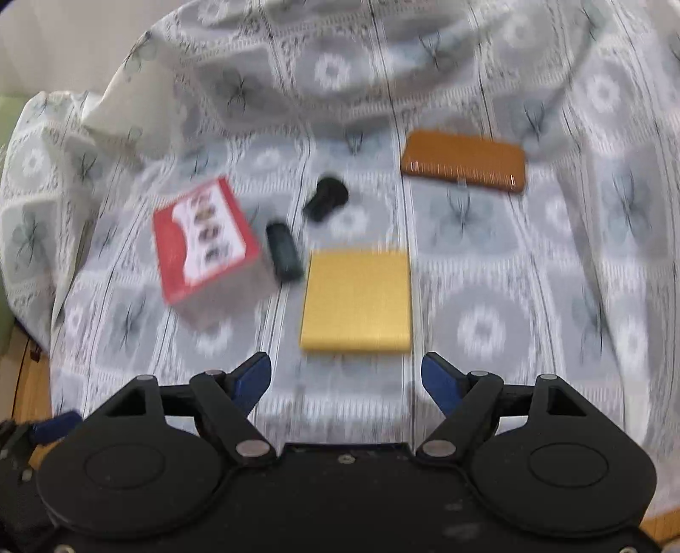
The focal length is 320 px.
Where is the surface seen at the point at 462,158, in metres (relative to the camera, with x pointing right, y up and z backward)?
(0.138, 0.146, -0.339)

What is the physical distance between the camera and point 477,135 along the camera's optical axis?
0.350 meters

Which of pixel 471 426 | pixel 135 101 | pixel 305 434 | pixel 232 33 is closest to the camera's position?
pixel 471 426

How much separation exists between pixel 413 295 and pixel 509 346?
0.096m

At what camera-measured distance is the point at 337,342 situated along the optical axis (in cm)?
23.4

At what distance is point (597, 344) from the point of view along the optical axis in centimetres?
21.1

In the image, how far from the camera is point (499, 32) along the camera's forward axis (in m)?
0.246

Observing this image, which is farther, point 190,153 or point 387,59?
point 190,153

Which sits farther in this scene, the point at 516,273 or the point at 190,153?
the point at 190,153

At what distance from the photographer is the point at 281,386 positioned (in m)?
0.248

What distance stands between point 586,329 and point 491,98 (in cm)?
27.7

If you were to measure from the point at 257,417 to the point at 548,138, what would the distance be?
1.397 feet

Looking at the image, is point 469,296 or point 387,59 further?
point 387,59

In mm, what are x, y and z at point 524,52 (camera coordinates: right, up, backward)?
(204, 260, -249)

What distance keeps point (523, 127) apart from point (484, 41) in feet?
0.388

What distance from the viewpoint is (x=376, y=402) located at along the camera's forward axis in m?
0.228

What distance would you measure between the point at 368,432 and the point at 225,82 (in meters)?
0.421

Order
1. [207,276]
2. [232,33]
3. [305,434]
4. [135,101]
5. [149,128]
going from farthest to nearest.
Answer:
[149,128] > [135,101] > [232,33] > [207,276] > [305,434]

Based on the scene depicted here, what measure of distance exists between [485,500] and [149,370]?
0.324 m

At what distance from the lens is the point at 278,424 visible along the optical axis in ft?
0.749

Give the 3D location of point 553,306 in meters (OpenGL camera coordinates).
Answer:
(0.182, -0.022, -0.236)

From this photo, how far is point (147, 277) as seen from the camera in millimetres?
338

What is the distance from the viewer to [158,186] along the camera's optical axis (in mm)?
431
